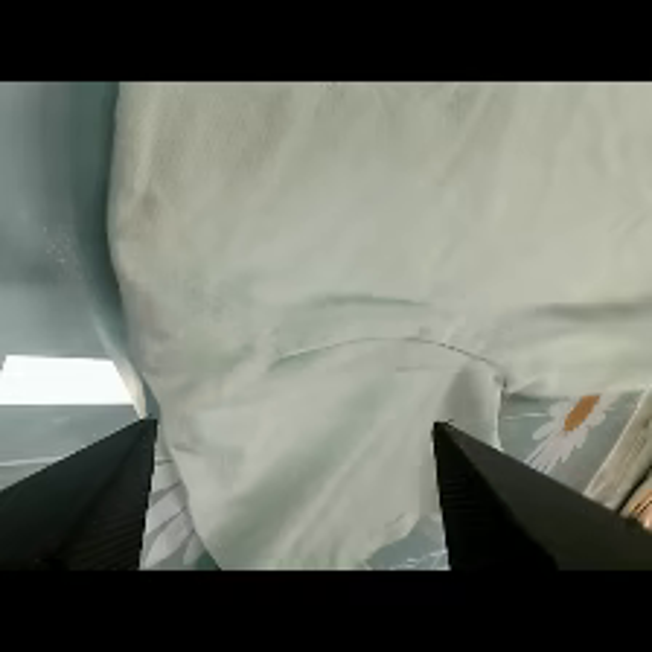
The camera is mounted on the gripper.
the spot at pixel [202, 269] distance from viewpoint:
20.3cm.
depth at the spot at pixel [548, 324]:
37.6cm.
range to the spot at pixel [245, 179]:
19.6cm.
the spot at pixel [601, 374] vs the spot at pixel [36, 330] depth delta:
29.0cm.
